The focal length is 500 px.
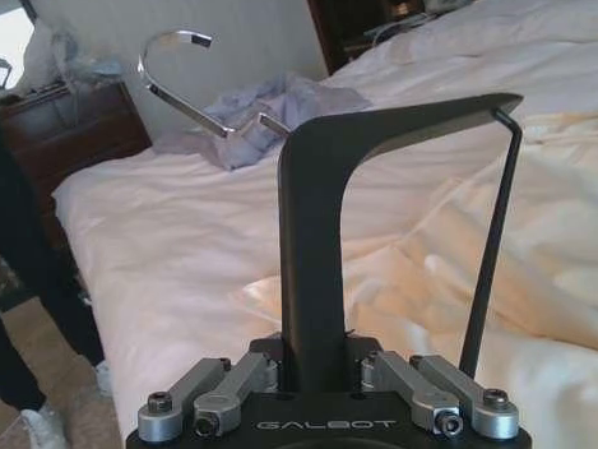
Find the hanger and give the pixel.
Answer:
(314, 227)

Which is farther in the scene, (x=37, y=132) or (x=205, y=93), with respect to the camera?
(x=205, y=93)

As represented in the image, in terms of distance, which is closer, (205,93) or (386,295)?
(386,295)

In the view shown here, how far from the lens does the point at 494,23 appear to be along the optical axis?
1297 mm

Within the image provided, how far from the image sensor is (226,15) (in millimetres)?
3470

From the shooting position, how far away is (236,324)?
1.588ft

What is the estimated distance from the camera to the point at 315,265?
19.6 cm

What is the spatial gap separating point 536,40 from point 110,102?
228.5 centimetres

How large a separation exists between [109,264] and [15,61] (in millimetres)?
2713

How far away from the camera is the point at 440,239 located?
1.599 feet

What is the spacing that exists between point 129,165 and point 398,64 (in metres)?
0.88

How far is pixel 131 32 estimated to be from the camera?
3201 mm

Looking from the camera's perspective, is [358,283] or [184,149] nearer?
[358,283]

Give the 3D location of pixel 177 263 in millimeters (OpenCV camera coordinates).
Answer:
(-159, 51, 654)

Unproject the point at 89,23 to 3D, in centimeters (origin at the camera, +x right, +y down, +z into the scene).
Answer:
(-129.3, -124.1, 307.1)

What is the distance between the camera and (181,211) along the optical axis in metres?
0.87

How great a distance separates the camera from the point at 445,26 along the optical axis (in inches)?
60.09

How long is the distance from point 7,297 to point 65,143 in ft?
2.85
